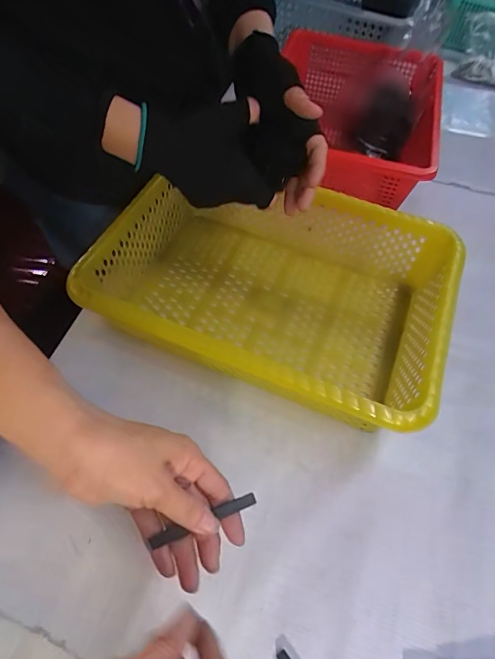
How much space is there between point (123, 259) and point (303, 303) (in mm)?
210

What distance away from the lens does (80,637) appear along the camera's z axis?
13.01 inches

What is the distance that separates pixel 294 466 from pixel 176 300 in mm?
226

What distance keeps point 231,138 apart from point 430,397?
0.282 metres

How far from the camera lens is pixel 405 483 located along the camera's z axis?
1.316 ft

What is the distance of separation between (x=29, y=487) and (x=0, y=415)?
149 millimetres

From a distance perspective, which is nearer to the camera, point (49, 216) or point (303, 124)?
point (303, 124)

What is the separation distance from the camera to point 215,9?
18.31 inches

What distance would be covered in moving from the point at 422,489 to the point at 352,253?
277 mm

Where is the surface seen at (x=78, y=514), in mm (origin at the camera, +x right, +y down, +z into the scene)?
(-146, 159, 374)

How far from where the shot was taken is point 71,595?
346 mm

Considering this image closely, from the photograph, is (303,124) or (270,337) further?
(270,337)

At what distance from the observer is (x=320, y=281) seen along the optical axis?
523 millimetres

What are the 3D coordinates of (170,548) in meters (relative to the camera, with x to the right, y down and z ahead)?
(-0.052, 0.148, 0.292)

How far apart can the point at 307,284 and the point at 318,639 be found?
0.349m

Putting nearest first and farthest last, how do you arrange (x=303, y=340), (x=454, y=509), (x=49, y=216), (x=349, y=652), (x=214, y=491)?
(x=214, y=491) → (x=349, y=652) → (x=454, y=509) → (x=303, y=340) → (x=49, y=216)

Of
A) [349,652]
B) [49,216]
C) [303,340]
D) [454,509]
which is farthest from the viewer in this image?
[49,216]

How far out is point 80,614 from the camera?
13.32 inches

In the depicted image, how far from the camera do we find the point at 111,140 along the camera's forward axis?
381mm

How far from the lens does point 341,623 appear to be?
0.346 meters

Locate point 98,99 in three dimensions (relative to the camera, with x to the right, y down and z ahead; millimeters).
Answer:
(-128, -199, 374)

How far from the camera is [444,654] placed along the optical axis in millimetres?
337

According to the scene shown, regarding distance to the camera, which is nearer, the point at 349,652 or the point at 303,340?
the point at 349,652
